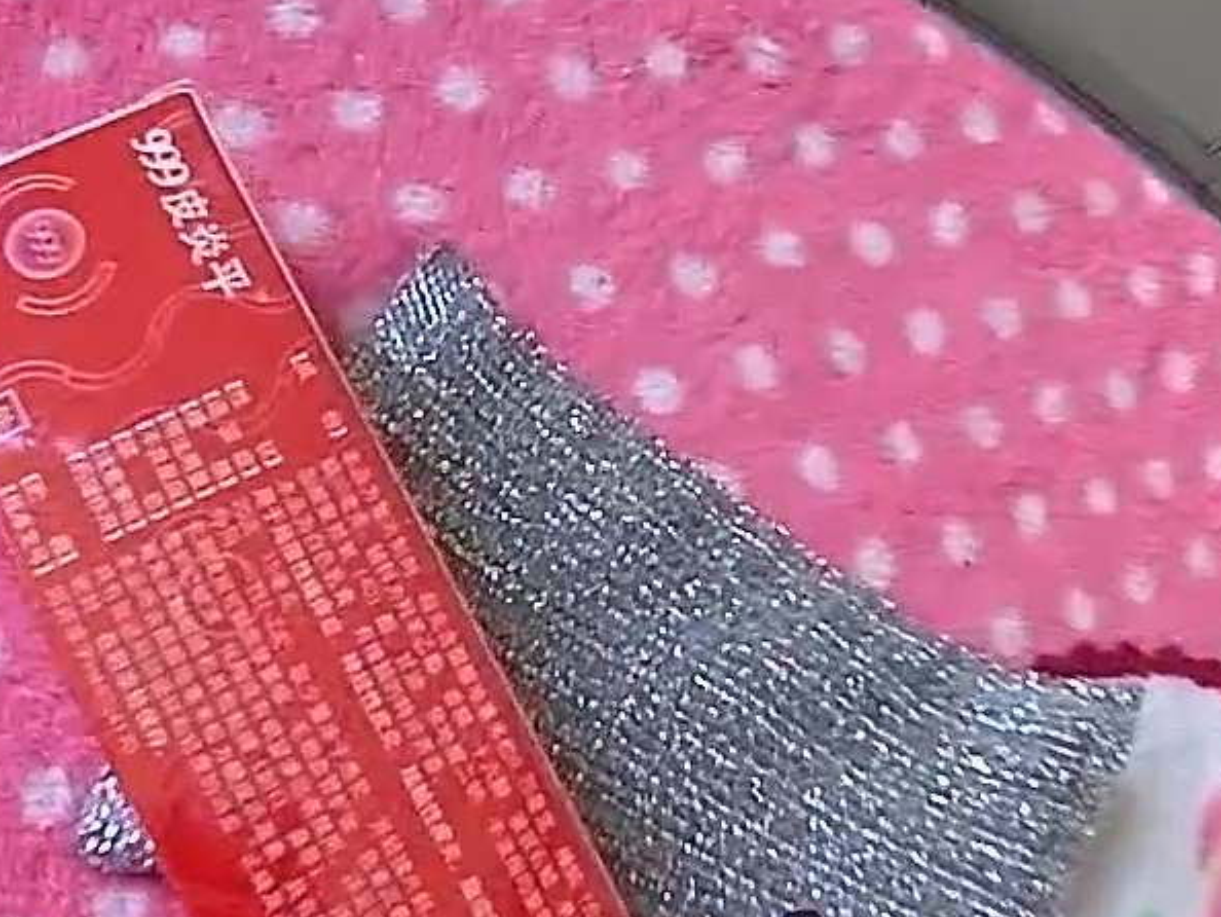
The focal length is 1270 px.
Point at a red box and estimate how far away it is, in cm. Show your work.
Position in the image: (389, 878)
Edge pixels: (134, 801), (473, 623)
Size in pixels = √((473 - 134)² + (801 - 623)²) = 383 px
Real size ≈ 3.8 cm
Distance = focal length · real size / size in pixels = 1270 · 3.8 / 383 = 12.6 cm
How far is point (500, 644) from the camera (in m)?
0.157
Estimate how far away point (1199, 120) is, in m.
0.850
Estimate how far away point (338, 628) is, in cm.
12.6
